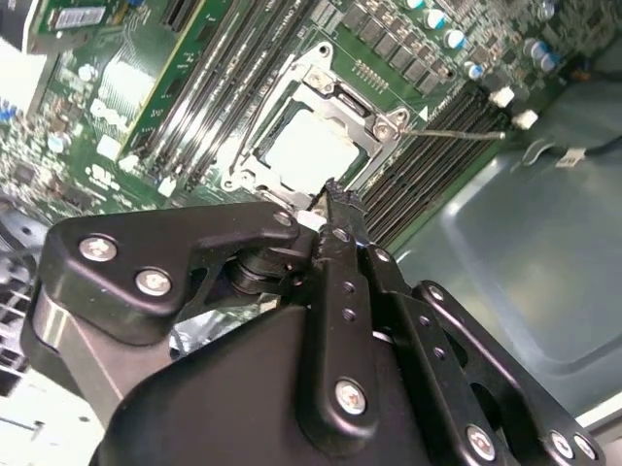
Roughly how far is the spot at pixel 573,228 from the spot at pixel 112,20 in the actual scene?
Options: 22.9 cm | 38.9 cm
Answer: 22.9 cm
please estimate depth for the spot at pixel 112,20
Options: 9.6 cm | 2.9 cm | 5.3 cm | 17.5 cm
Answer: 17.5 cm
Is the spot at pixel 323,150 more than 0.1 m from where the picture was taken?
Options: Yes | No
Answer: Yes
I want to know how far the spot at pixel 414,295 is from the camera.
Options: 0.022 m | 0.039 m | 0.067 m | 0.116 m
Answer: 0.116 m
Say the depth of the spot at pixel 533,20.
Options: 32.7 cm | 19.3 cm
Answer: 19.3 cm
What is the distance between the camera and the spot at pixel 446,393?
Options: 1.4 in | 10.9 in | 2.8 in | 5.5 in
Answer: 2.8 in
